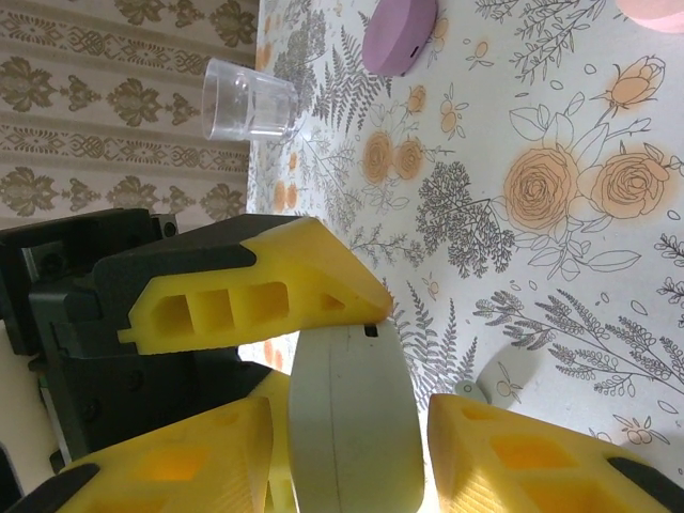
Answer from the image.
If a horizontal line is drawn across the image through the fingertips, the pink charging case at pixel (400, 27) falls above it.
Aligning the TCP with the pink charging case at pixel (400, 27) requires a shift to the right.
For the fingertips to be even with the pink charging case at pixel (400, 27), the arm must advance 9 inches.
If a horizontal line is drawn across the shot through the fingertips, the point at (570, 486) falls below it.
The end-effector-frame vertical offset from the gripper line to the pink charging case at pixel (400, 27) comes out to 4 inches up.
